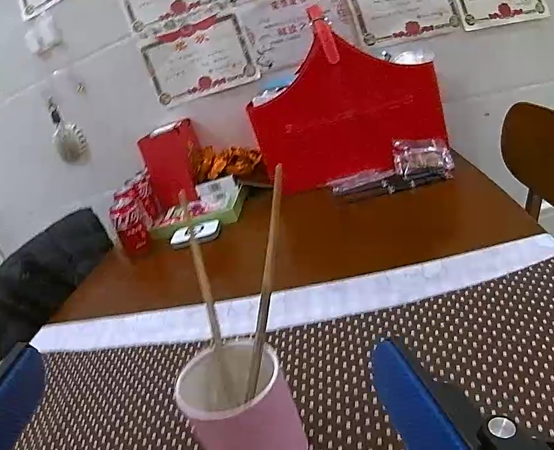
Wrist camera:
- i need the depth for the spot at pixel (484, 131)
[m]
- I'd estimate 0.994 metres.
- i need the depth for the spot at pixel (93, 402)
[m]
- I'd estimate 0.434 metres.
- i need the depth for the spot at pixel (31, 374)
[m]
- I'd estimate 0.090 metres.
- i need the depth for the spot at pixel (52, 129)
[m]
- I'd estimate 1.064 metres.
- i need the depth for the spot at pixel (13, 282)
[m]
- I'd estimate 0.700 metres.
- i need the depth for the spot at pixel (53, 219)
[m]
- I'd estimate 1.194 metres.
